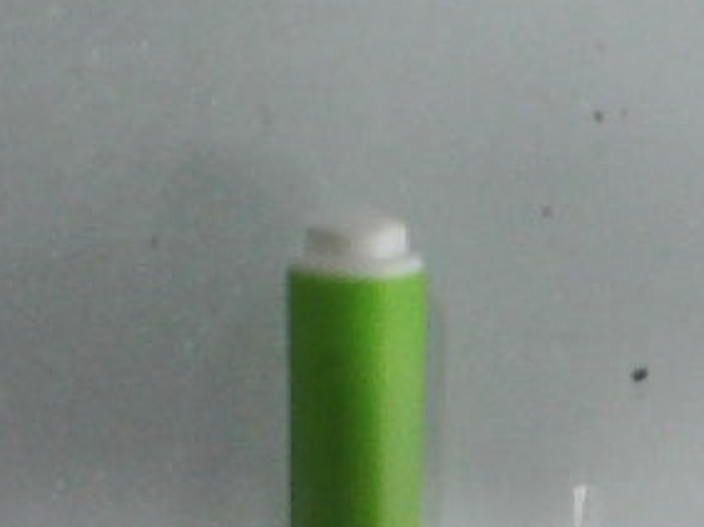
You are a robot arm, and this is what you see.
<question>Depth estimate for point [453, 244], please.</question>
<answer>6.1 in</answer>
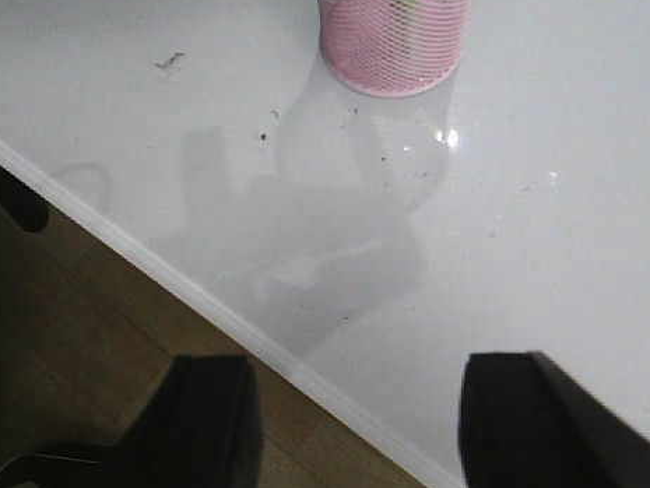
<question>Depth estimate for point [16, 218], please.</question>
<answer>46.7 in</answer>
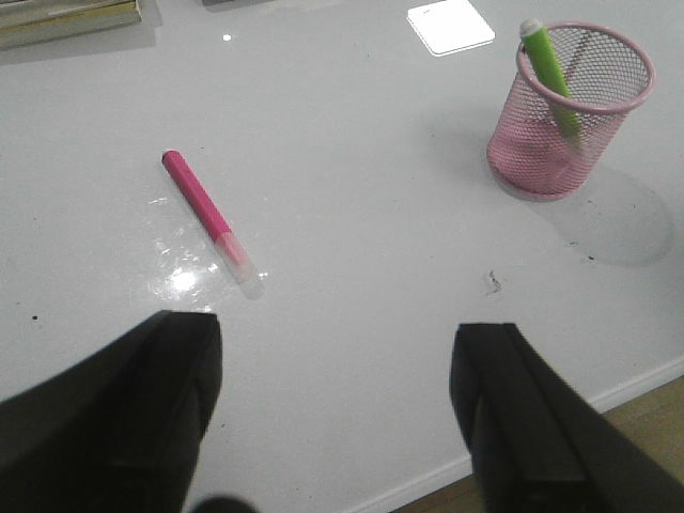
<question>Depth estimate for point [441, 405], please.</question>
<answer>12.8 in</answer>
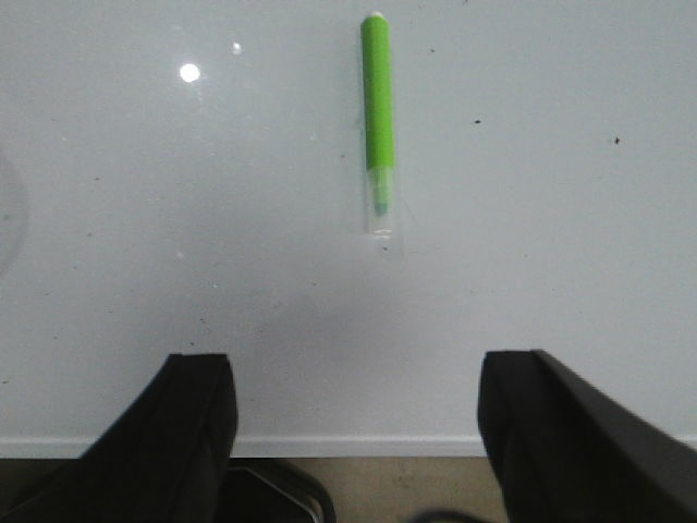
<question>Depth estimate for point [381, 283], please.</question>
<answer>11.7 in</answer>
